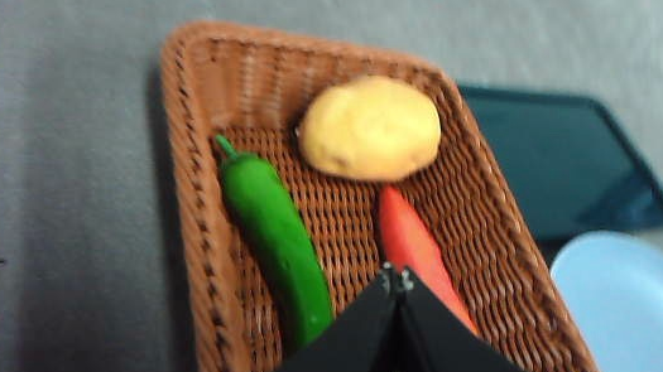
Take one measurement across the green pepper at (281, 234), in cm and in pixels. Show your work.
True size ≈ 3.0 cm
Edges: (250, 247), (304, 226)
Size in pixels = sqrt((304 - 250)^2 + (247 - 226)^2) = 58 px
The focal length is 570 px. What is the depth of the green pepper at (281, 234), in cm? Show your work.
Depth = focal length * true size / size in pixels = 570 * 3.0 / 58 = 29.5 cm
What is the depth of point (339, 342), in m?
0.09
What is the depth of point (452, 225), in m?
0.37
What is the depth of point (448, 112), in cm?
39.2
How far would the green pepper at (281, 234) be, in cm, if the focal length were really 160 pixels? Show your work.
Depth = focal length * true size / size in pixels = 160 * 3.0 / 58 = 8.3 cm
